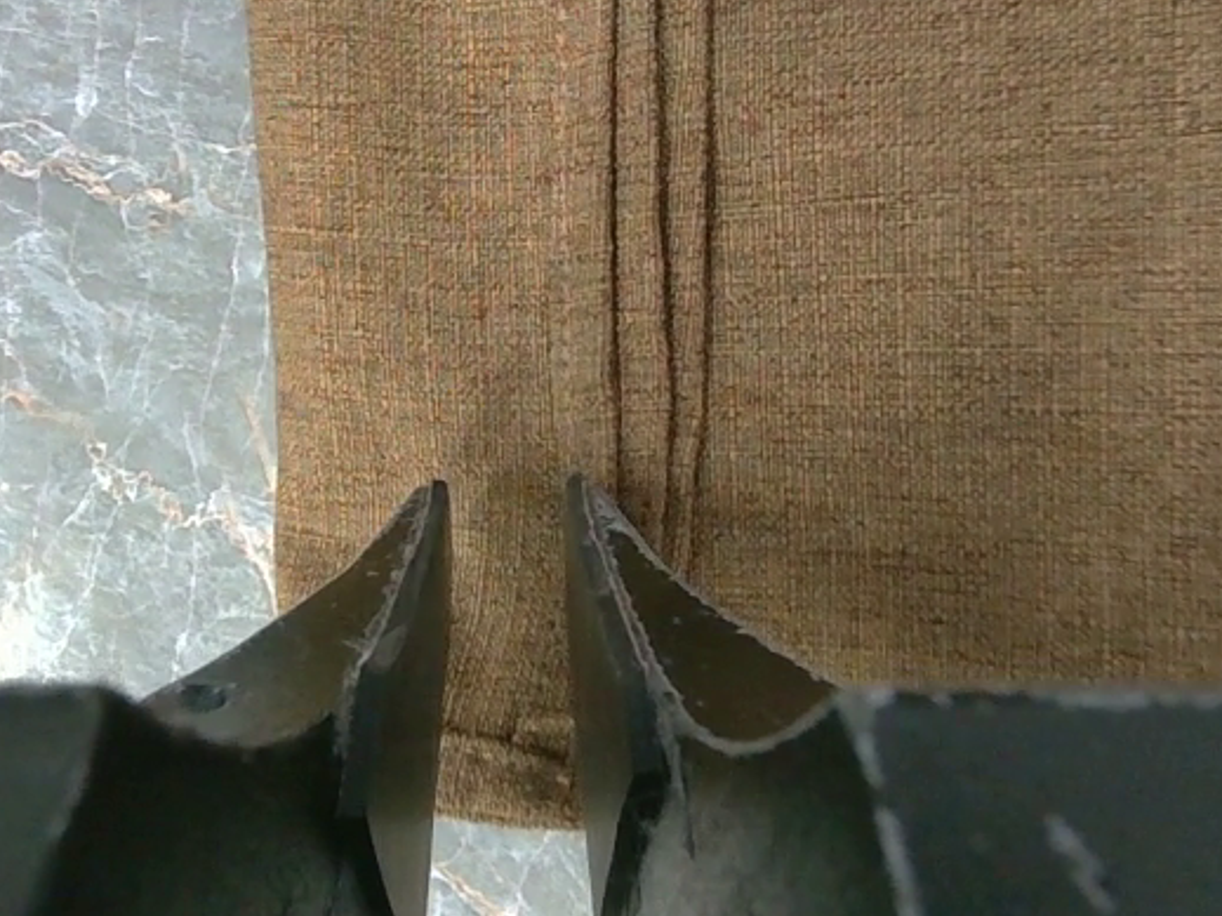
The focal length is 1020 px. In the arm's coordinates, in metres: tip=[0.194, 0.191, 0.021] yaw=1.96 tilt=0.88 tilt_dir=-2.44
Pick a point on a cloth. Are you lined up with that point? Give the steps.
Cloth: at (893, 182)
Going straight down, the gripper lands at: (527, 496)
Error right in the picture: about 0.053 m
Error up in the picture: about 0.047 m
Picture right, in the arm's axes = (cos(yaw), sin(yaw)) = (cos(1.96), sin(1.96)) = (-0.379, 0.925)
Picture up, in the arm's axes = (-sin(yaw), cos(yaw)) = (-0.925, -0.379)
Move = error right * picture right + error up * picture up = 0.053 * (-0.379, 0.925) + 0.047 * (-0.925, -0.379) = (-0.064, 0.031) m
Target = tip + move = (0.194, 0.191) + (-0.064, 0.031) = (0.130, 0.222) m
Distance to move = sqrt((-0.064)^2 + 0.031^2) = 0.071 m
Lined up (within 0.02 m)? 0.071 >= 0.02, so no
